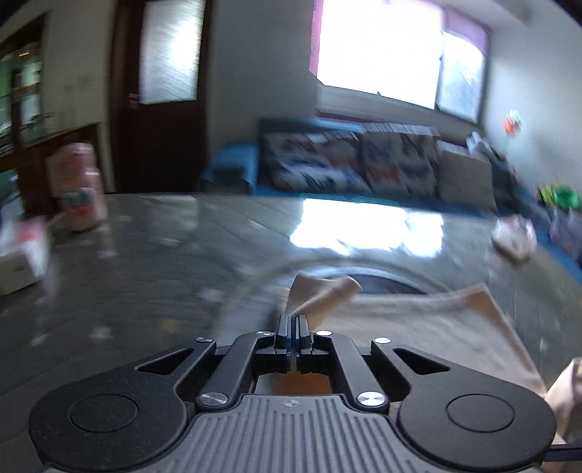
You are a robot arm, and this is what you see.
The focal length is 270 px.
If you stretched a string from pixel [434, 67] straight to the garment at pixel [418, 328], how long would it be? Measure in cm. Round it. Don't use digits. Three hundred seven centimetres.
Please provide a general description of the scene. A black two-fingered gripper is positioned above a dark, reflective surface on which pale fabric is lying. Behind it, out of focus, are blue seating with cushions, a dark brown door and bright windows. The room appears to be lit by daylight.
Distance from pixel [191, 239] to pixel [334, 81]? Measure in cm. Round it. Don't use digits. Two hundred forty-seven centimetres.
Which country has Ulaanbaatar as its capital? Ulaanbaatar is the capital of Mongolia.
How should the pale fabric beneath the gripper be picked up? Pinch a raised fold gently between the fingers and lift it slowly so that the fabric is not pulled or snagged.
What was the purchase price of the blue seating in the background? The photo cannot show that.
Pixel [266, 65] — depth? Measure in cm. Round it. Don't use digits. One hundred fifty-one centimetres.
